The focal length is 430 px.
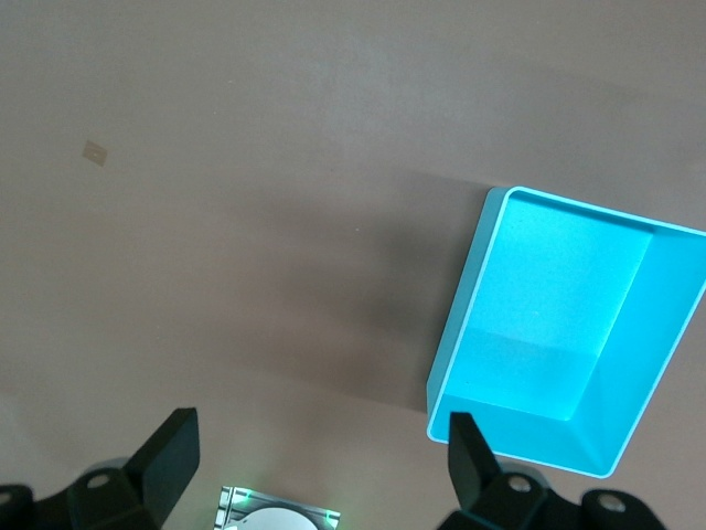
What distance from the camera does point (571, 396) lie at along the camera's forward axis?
0.606 m

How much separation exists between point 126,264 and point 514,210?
20.67 inches

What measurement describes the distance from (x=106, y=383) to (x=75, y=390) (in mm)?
53

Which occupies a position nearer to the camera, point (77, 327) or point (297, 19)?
point (297, 19)

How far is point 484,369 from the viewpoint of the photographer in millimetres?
602

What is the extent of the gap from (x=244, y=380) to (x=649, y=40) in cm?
67.2

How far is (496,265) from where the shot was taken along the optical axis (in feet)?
1.840

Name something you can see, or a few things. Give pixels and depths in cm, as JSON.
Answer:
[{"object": "bin", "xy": [474, 276], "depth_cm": 48.0}]

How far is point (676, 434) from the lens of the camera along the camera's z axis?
0.619 m

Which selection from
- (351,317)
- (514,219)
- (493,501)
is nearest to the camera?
(493,501)

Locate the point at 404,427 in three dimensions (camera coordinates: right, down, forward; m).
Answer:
(0.073, 0.241, 0.638)

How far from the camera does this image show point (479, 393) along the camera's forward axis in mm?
613

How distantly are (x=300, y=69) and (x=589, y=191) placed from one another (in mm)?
387

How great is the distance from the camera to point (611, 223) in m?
0.537

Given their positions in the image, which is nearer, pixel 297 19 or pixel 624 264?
pixel 297 19

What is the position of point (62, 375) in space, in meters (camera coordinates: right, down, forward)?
(-0.445, 0.166, 0.641)

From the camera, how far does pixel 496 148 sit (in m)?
0.523

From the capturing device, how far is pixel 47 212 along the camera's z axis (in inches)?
22.48
